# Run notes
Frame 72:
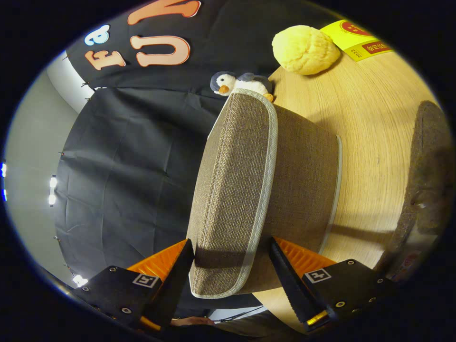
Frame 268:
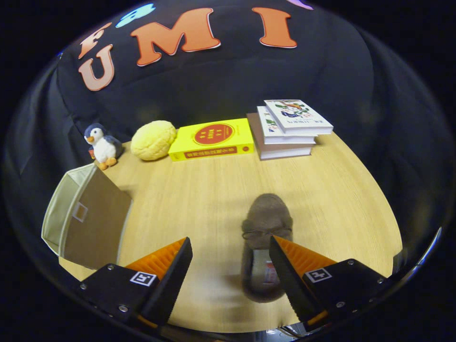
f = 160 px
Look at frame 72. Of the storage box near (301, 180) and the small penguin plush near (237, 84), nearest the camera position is the storage box.
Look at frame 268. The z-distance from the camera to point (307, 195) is 32.2 centimetres.
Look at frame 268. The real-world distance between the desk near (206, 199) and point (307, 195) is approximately 23.7 centimetres.
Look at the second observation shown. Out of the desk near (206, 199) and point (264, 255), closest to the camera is point (264, 255).
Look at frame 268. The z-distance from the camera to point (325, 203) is 29.4 centimetres.
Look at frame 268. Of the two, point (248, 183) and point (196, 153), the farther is point (196, 153).
